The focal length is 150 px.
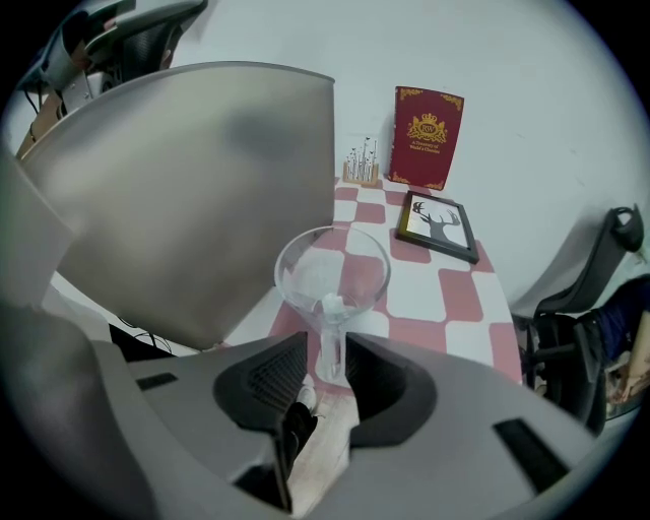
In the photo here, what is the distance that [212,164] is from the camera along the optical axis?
0.275 feet

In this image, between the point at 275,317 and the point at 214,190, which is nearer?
the point at 214,190

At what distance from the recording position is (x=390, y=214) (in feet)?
1.028

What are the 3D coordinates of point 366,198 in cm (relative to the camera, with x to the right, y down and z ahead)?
(10.8, -14.9, 37.0)

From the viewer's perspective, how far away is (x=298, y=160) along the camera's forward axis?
0.151 metres

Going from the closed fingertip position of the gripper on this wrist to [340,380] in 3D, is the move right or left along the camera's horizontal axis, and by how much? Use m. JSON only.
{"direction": "right", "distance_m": 0.024}

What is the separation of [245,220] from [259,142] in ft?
0.228

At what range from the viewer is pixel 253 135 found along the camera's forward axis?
0.320 feet

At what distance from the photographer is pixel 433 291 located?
7.34 inches

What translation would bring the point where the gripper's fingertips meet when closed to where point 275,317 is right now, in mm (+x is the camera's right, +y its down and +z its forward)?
(-53, 23, 74)

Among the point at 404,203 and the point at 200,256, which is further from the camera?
the point at 404,203

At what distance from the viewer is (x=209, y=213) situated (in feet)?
0.323

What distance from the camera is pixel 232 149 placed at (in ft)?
0.296

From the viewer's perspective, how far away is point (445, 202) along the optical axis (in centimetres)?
32.2

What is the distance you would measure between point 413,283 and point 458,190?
49.2 centimetres

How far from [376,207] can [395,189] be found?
13.2 centimetres

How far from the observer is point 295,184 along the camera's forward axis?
164 millimetres

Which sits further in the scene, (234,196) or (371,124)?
(371,124)

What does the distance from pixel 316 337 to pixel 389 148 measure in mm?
583

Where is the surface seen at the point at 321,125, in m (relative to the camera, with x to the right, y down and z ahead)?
(-0.003, -0.157, 0.150)

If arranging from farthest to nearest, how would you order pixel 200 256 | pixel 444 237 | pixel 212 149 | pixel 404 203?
pixel 404 203, pixel 444 237, pixel 200 256, pixel 212 149

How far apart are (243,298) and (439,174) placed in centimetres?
55.4

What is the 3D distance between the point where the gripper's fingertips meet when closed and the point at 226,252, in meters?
0.100

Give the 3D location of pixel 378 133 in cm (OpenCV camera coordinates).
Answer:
(18.2, -41.1, 41.5)

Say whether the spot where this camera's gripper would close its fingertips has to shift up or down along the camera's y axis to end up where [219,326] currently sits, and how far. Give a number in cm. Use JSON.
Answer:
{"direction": "down", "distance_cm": 2.6}

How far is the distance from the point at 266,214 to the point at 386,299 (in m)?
0.176

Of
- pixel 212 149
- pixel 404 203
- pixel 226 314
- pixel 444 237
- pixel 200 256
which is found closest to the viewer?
pixel 212 149
